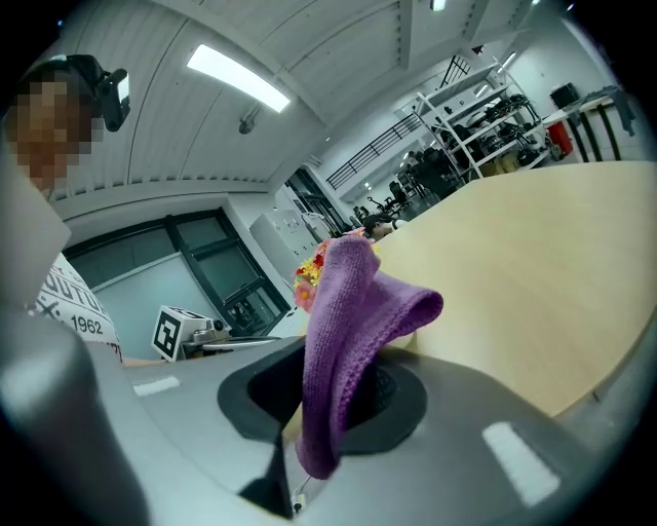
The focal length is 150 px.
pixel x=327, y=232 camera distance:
384.2 centimetres
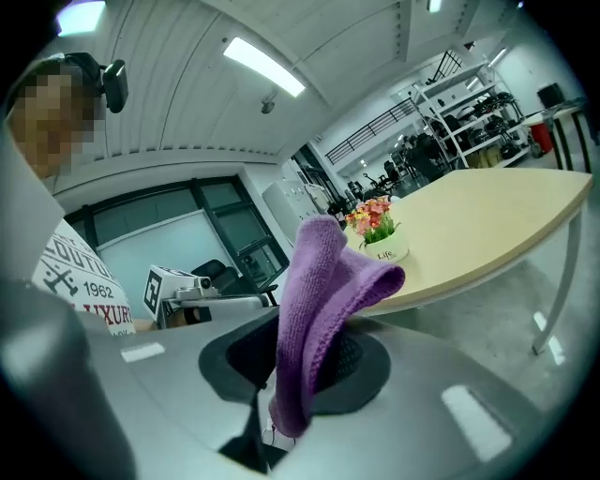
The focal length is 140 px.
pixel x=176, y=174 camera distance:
167.3 centimetres
